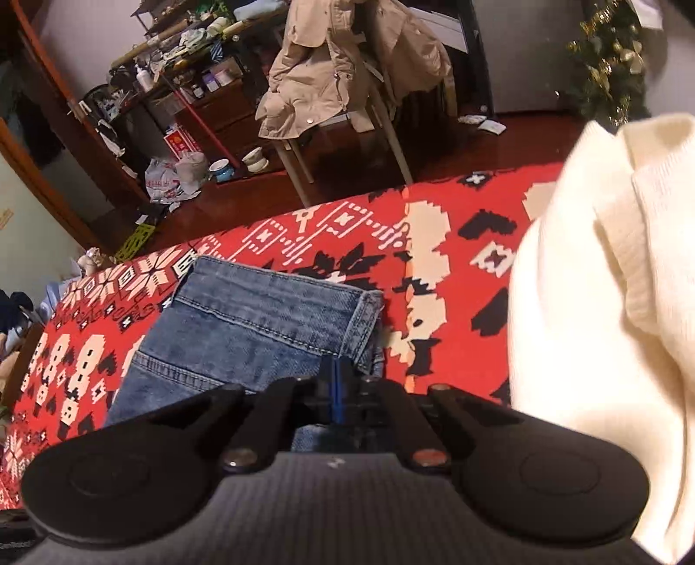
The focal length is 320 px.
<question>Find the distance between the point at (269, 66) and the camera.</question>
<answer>Approximately 133.2 cm.</answer>
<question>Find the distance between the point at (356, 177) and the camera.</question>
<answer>Approximately 122.9 cm.</answer>
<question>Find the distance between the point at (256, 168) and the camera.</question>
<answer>Approximately 161.0 cm.</answer>
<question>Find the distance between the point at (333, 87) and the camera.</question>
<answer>Approximately 71.5 cm.</answer>
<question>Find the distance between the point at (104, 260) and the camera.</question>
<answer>Approximately 135.7 cm.</answer>
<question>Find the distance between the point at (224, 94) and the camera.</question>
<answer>Approximately 138.4 cm.</answer>
